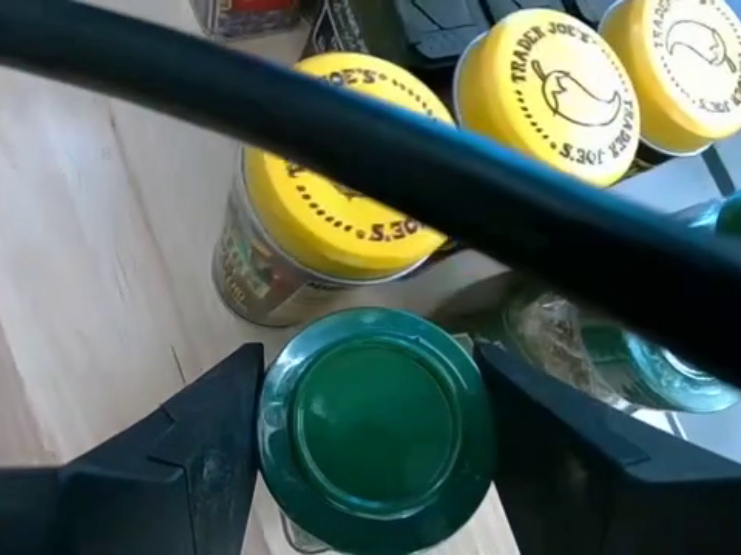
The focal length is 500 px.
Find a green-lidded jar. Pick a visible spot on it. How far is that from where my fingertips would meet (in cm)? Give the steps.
Where the fingertips would meet: at (370, 366), depth ≈ 10.9 cm
Green-lidded jar: at (377, 437), depth ≈ 8.7 cm
Ahead = object depth - fingertip depth = 8.7 - 10.9 = -2.2 cm
Right of the fingertips ≈ -0.1 cm
Down from the fingertips ≈ 0.9 cm
Distance = √(ahead² + right² + down²) = √((-2.2)² + (-0.1)² + 0.9²) = 2.4 cm
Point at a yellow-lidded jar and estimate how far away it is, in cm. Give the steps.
Location: (545, 97)
Opposite edges: (466, 49), (640, 126)
Apparent span = √((640 - 466)² + (126 - 49)²) = 190 px
Real span ≈ 4.9 cm
Depth = focal length · real span / apparent span = 500 · 4.9 / 190 = 12.9 cm
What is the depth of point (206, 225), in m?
0.25
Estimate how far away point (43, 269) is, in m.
0.22
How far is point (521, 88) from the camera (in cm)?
11.7
